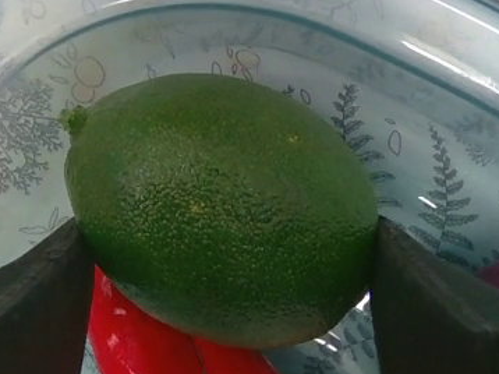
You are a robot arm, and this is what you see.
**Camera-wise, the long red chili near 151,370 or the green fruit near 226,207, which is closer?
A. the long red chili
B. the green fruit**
B

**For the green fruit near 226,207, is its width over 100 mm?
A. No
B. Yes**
A

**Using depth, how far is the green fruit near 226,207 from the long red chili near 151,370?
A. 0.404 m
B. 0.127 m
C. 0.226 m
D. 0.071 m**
D

